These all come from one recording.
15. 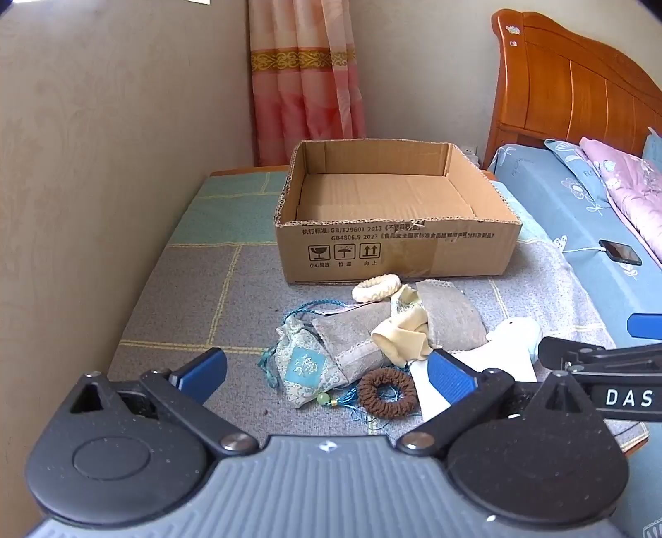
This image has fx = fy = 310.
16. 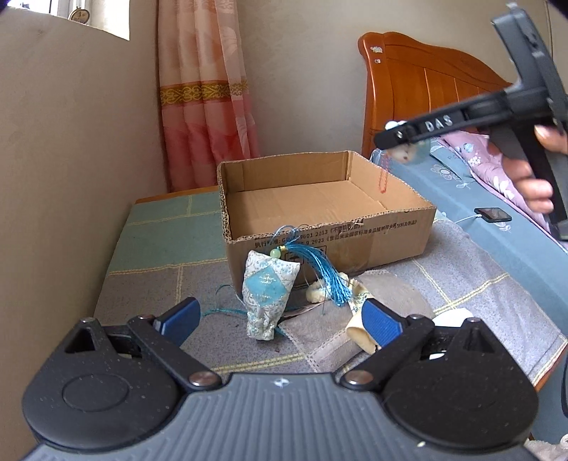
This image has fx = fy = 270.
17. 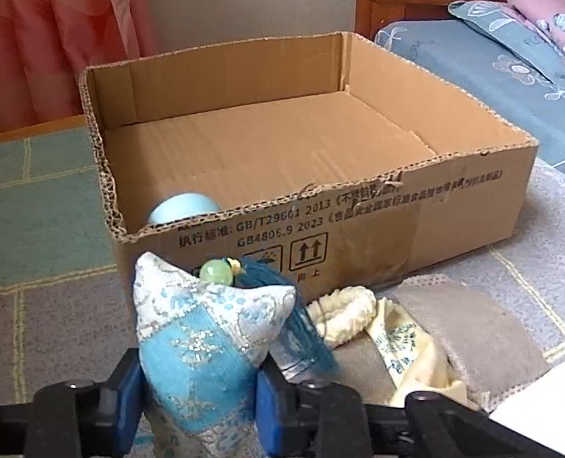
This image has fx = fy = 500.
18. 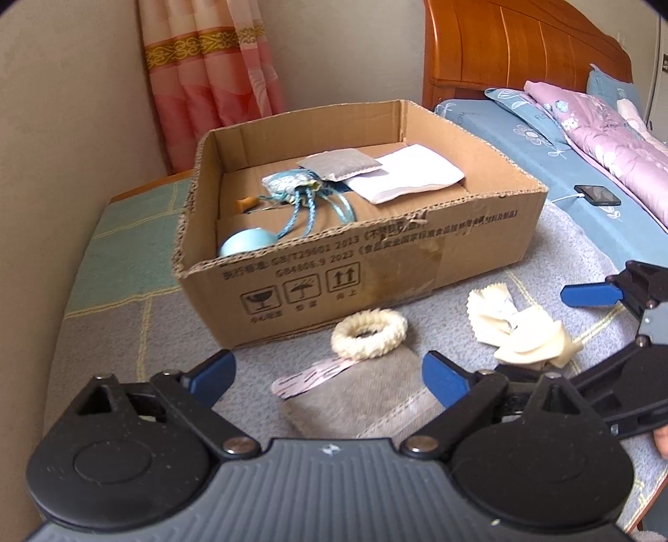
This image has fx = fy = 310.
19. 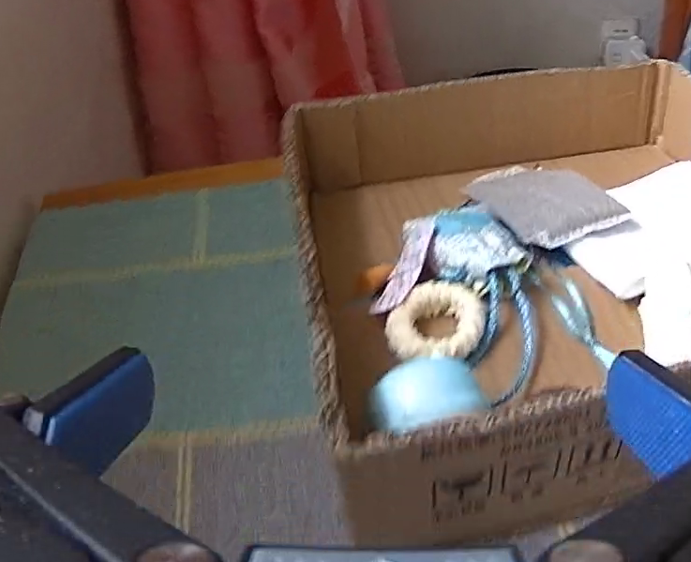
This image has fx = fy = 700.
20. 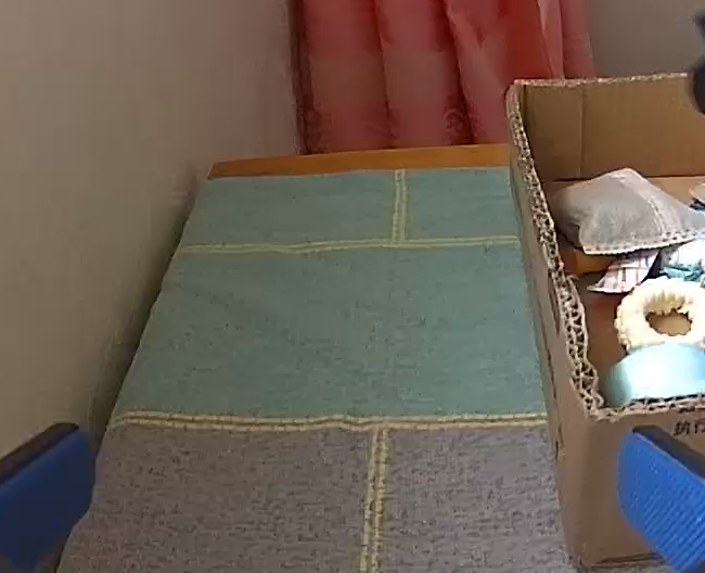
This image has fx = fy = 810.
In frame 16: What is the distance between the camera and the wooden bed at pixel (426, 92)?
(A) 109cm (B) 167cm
A

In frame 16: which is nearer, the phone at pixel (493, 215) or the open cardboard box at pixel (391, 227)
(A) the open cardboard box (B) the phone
A

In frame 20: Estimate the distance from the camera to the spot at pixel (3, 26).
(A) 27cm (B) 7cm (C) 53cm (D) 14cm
A

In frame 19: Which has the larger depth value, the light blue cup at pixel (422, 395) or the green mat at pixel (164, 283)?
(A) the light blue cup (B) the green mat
B

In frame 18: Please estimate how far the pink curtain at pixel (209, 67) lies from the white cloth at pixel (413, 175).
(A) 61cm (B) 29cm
A

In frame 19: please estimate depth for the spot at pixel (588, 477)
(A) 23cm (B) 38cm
A

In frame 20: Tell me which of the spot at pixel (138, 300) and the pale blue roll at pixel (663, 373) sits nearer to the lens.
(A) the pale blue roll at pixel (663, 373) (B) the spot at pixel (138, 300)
A

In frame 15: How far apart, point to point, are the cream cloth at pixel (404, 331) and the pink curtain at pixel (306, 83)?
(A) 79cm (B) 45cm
A

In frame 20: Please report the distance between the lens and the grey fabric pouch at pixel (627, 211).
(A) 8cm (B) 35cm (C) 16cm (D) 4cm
B

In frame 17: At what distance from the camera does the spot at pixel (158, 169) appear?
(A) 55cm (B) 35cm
B

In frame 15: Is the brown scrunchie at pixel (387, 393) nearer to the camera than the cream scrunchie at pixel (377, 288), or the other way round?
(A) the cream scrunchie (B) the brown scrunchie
B

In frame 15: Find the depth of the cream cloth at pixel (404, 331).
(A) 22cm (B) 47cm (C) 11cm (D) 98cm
A

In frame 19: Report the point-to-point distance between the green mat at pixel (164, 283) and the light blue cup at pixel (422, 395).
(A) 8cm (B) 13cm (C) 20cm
C

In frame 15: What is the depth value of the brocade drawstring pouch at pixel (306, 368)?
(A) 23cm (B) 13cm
A

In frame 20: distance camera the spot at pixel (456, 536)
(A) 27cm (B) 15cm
A

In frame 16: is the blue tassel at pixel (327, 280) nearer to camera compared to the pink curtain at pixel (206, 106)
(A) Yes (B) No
A

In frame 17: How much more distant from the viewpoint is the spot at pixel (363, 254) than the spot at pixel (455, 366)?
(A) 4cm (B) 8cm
A

